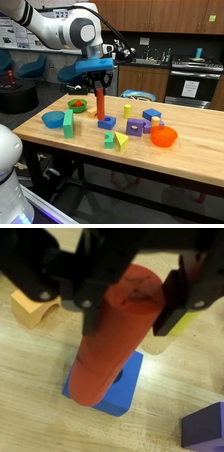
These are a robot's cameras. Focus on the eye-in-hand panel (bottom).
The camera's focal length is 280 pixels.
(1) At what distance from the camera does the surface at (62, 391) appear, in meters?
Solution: ~0.410 m
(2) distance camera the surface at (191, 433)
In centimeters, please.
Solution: ~40.9 cm
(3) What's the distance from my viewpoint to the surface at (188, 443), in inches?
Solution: ~16.1 in
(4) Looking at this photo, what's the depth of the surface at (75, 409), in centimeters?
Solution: ~41.3 cm
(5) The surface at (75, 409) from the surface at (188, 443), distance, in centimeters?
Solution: ~16.8 cm
